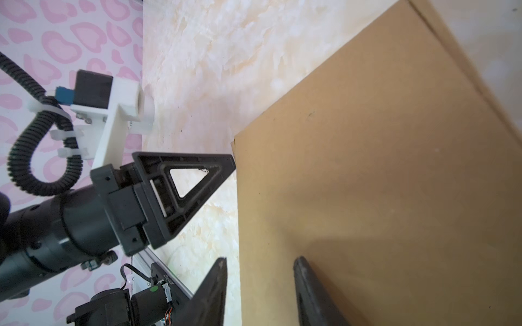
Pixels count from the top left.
### Is the cardboard seen at x=379, y=162 less than 0.036 m away from the gripper tips or not?
No.

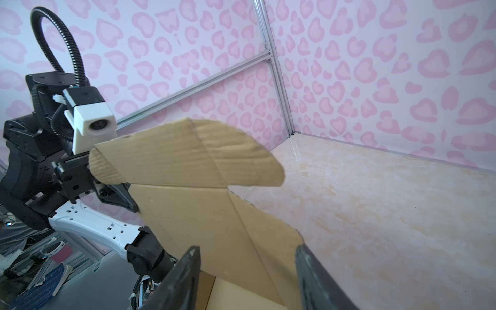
### Is the cardboard seen at x=179, y=162 less than 0.03 m away from the gripper tips or not?
No.

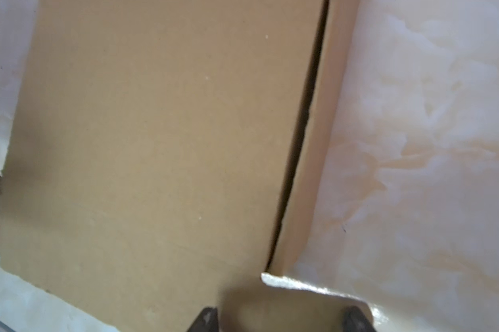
### Is the cardboard seen at x=155, y=192 less than 0.09 m away from the gripper tips or not?
Yes.

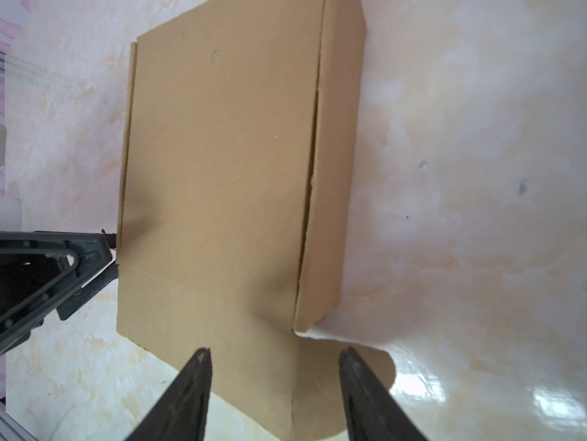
### Is the cardboard seen at x=244, y=78 less than 0.05 m away from the gripper tips or not?
No.

